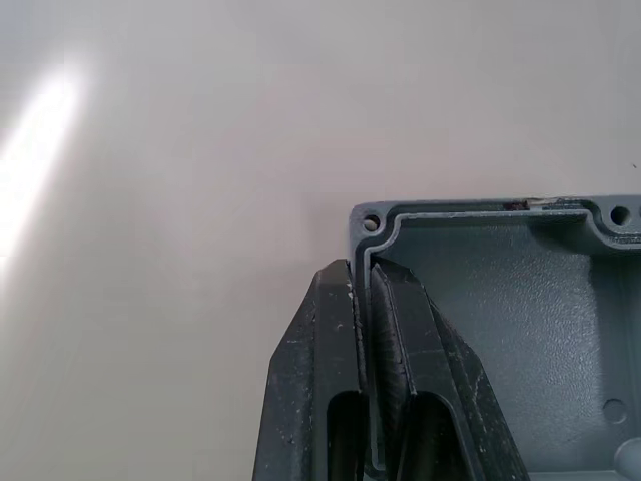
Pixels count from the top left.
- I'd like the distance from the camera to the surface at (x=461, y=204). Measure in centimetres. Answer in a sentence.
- The surface at (x=461, y=204) sits 8.9 cm from the camera.
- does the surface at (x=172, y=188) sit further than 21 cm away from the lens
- No
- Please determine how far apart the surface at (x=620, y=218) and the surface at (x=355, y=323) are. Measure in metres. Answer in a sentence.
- Between the surface at (x=620, y=218) and the surface at (x=355, y=323), the distance is 0.067 m.
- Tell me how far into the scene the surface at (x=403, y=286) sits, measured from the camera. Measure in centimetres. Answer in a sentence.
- The depth of the surface at (x=403, y=286) is 7.8 cm.
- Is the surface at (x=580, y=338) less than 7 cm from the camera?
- No
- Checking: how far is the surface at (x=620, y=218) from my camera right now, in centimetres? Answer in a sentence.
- In camera coordinates, the surface at (x=620, y=218) has a depth of 8.8 cm.
